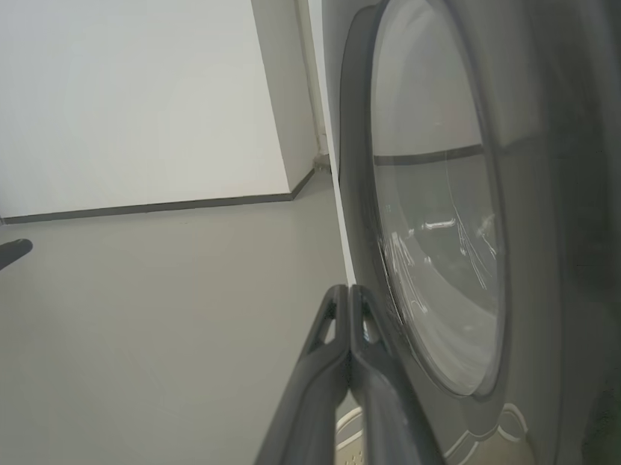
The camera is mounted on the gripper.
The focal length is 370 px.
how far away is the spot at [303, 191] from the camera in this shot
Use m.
Around 2.2 m.
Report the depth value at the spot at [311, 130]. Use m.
Looks like 2.1 m.
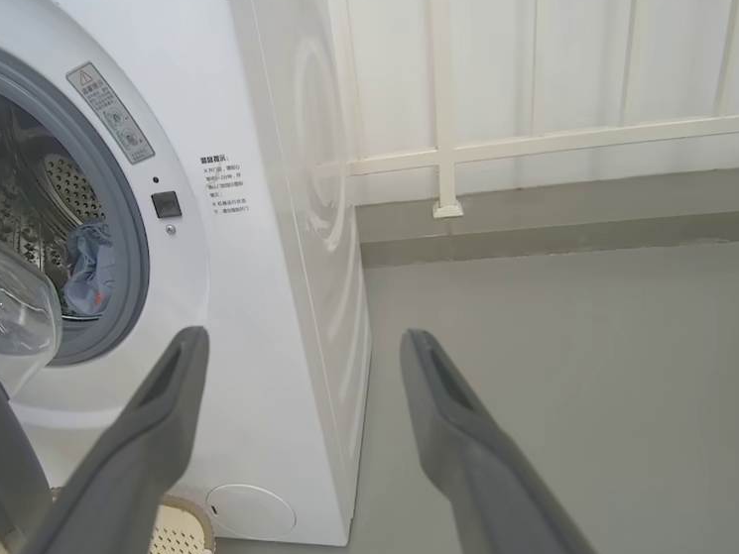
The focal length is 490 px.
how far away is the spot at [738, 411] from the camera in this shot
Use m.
Around 0.7 m.
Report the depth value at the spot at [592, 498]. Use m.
Looks like 0.6 m.
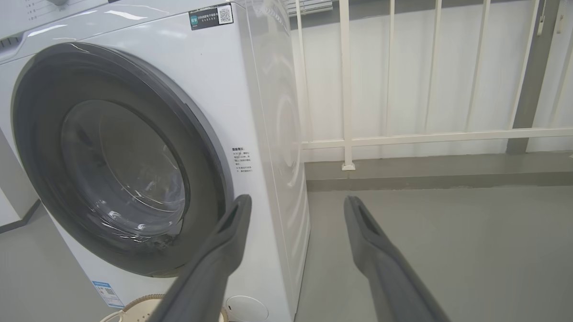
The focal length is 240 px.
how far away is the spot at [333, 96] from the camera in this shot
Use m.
Around 1.4 m.
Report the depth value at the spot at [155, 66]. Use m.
Looks like 0.4 m.
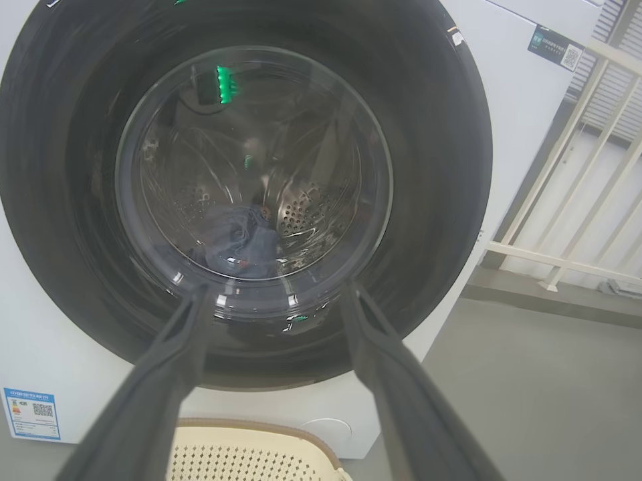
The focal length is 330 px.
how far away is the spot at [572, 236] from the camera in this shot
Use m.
Around 1.6 m.
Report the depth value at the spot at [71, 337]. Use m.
Looks like 0.4 m.
